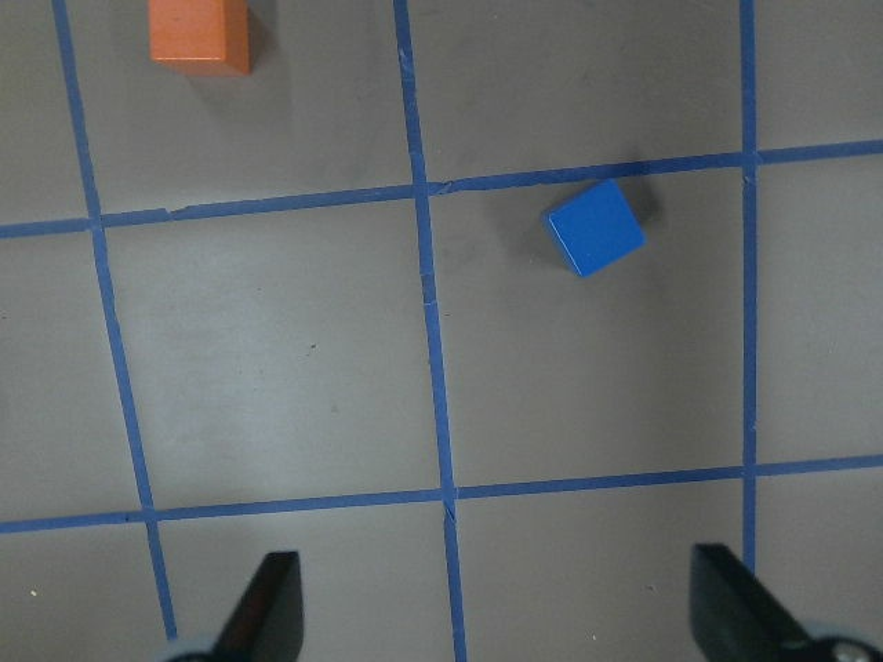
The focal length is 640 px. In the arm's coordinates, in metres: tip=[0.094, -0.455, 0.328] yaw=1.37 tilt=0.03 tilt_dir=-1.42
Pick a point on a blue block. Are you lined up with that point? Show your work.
Blue block: pixel (596, 231)
Spot straight below the gripper: (474, 352)
Offset right in the image ≈ 0.082 m
Offset up in the image ≈ 0.088 m
Image right, in the arm's axes = (cos(yaw), sin(yaw)) = (cos(1.37), sin(1.37)) = (0.199, 0.980)
Image up, in the arm's axes = (-sin(yaw), cos(yaw)) = (-0.980, 0.199)
Move = offset right × image right + offset up × image up = 0.082 × (0.199, 0.980) + 0.088 × (-0.980, 0.199) = (-0.070, 0.098) m
New position = tip + move = (0.094, -0.455) + (-0.070, 0.098) = (0.024, -0.357) m
Distance to move = √((-0.070)² + 0.098²) = 0.120 m
Lined up (within 0.02 m)? 0.120 ≥ 0.02, so no
